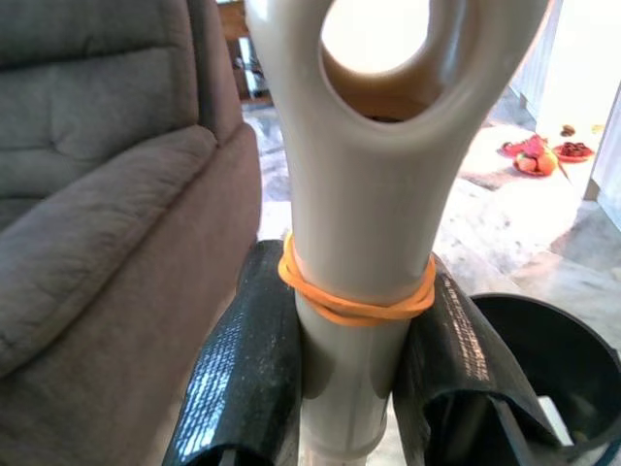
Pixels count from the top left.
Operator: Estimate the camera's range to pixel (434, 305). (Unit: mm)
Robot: around 71 millimetres
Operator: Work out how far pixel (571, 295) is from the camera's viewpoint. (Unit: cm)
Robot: around 105.8 centimetres
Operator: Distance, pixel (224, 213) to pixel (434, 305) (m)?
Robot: around 0.952 metres
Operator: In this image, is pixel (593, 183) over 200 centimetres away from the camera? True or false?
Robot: false
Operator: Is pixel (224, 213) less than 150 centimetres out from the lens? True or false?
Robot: true
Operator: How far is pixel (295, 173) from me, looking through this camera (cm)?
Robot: around 6.0 centimetres
